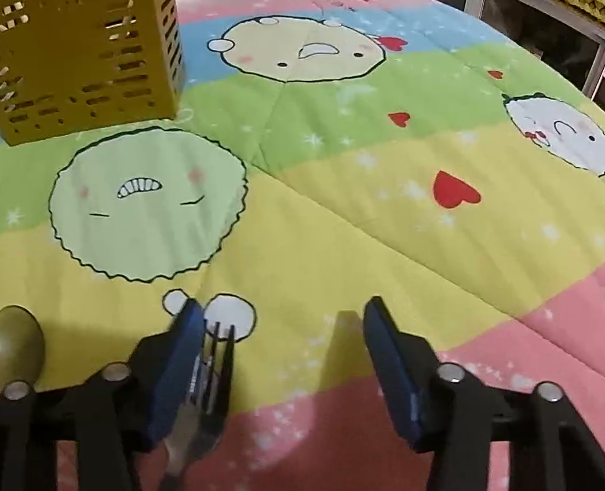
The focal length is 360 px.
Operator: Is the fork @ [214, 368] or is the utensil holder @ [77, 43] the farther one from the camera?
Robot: The utensil holder
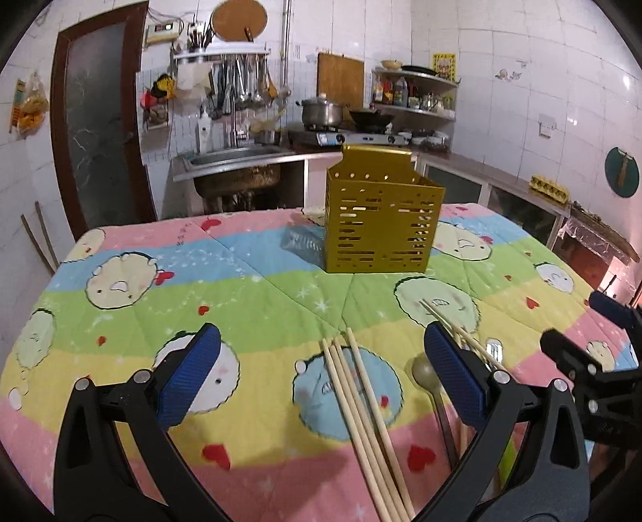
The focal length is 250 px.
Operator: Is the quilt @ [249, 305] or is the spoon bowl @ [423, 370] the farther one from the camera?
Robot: The quilt
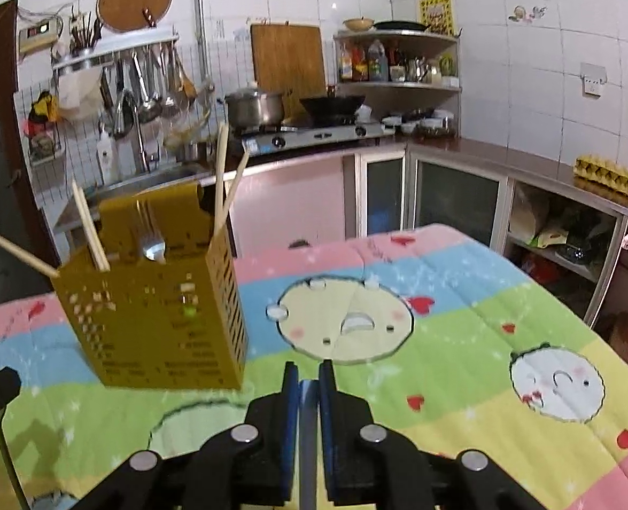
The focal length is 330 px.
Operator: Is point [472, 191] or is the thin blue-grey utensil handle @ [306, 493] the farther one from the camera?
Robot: Point [472, 191]
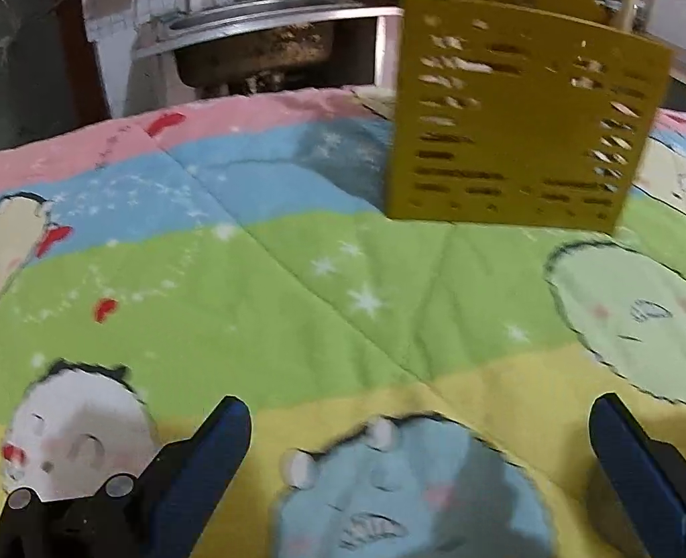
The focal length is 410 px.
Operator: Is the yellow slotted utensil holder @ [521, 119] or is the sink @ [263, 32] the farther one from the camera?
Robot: The sink
